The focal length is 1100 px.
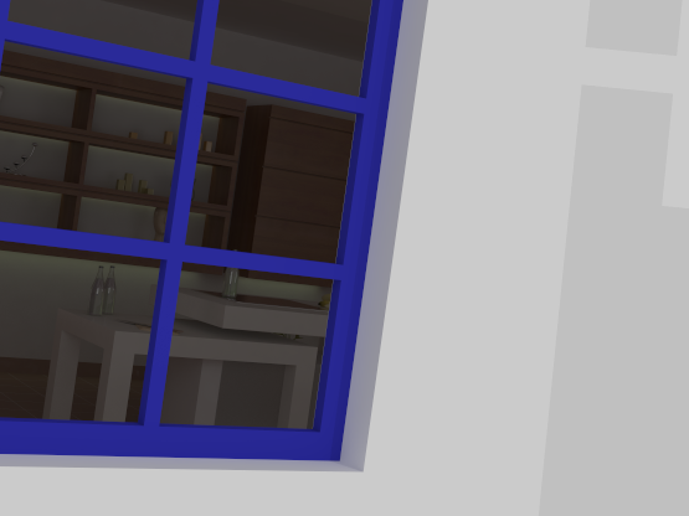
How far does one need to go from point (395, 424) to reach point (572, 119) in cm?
76

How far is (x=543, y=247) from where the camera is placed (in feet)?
7.82

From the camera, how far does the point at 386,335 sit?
7.15 ft

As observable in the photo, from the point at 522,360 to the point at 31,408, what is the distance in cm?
418

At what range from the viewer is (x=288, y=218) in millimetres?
7630

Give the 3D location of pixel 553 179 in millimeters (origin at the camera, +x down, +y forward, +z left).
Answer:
(-169, 2381, -443)

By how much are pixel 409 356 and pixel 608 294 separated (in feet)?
1.81

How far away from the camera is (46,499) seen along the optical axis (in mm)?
1826

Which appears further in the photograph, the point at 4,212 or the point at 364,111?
the point at 4,212

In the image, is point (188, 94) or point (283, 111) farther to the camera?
point (283, 111)

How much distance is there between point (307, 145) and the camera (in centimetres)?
766

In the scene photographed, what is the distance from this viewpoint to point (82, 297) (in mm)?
7242

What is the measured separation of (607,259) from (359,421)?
0.70 meters

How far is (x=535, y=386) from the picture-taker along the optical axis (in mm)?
2406

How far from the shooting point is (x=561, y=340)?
2.44 m

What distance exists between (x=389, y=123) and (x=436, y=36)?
0.64 feet

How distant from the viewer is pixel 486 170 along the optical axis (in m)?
2.28

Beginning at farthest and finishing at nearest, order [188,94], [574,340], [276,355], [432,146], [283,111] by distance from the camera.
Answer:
1. [283,111]
2. [276,355]
3. [574,340]
4. [432,146]
5. [188,94]

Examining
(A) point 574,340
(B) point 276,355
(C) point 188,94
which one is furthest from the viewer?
(B) point 276,355

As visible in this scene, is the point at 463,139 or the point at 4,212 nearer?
the point at 463,139

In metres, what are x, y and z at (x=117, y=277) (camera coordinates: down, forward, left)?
(0.13, 7.36, 1.53)

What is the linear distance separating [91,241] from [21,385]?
197 inches

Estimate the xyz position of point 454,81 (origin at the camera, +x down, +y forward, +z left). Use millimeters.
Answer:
(-355, 2215, -221)
